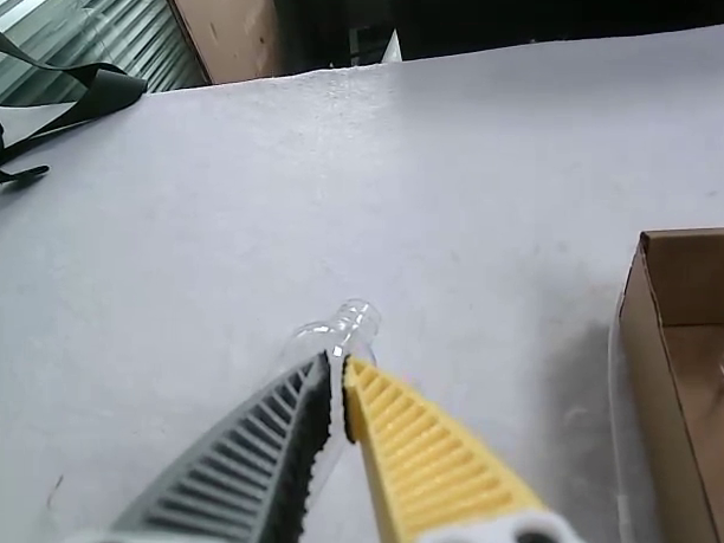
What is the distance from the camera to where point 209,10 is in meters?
1.067

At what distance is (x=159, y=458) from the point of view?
0.229m

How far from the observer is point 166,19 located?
1.028 m

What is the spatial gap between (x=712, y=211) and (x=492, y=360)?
0.148 metres

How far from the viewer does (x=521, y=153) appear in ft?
1.099

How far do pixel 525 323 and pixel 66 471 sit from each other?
212 mm

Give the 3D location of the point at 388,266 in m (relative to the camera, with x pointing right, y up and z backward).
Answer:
(0.014, 0.003, -0.284)

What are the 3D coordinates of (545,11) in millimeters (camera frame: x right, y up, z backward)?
(177, 250, -514)

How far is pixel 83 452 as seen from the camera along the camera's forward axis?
0.236 meters

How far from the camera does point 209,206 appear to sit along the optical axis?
35.1 cm

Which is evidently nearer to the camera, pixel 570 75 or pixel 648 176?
pixel 648 176

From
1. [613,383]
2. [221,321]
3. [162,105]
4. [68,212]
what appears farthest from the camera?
[162,105]

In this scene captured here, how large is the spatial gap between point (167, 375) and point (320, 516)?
0.105 meters

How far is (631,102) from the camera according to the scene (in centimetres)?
35.2

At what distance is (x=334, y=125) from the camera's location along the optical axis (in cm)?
39.4

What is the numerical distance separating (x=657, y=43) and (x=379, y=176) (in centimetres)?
24.0

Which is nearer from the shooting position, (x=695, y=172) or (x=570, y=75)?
(x=695, y=172)

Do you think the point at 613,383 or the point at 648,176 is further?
the point at 648,176

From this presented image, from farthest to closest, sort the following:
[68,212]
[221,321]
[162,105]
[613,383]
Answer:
[162,105] > [68,212] > [221,321] > [613,383]

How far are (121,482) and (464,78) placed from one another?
0.349m

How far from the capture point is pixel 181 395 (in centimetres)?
24.9

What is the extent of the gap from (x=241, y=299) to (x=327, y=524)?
0.127 m

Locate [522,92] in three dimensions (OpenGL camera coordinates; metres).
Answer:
(0.115, 0.128, -0.383)
